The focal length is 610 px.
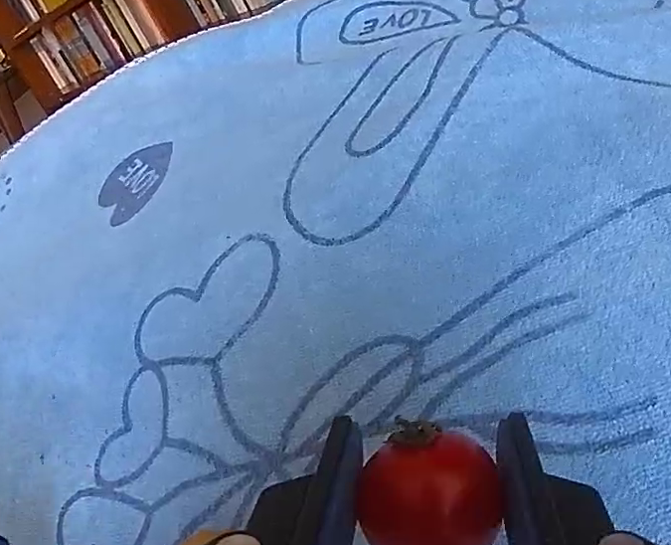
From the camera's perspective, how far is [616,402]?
151mm

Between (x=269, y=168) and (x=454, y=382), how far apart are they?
171 millimetres

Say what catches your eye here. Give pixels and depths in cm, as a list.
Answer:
- towel [634, 219]: 18.8 cm
- red cherry tomato [430, 502]: 10.5 cm

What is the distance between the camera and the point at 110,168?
1.366ft

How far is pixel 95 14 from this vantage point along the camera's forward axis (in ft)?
5.19

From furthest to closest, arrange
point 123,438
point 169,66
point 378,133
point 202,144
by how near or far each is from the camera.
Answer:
1. point 169,66
2. point 202,144
3. point 378,133
4. point 123,438

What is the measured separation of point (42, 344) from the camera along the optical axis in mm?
306

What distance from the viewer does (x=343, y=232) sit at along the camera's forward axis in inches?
9.79

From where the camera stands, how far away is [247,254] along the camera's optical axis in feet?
0.88

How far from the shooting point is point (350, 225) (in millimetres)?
249

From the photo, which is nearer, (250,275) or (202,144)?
(250,275)

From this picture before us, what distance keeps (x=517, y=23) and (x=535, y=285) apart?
7.20 inches

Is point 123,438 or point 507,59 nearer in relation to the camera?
point 123,438

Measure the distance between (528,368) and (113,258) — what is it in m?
0.24

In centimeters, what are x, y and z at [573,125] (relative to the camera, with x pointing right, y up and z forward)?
(9.5, 6.0, 23.1)

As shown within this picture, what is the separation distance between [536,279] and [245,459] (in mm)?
113

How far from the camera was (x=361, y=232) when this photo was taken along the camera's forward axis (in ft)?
0.80

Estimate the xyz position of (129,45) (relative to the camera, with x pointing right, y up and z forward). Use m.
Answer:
(-0.610, 0.645, 1.614)
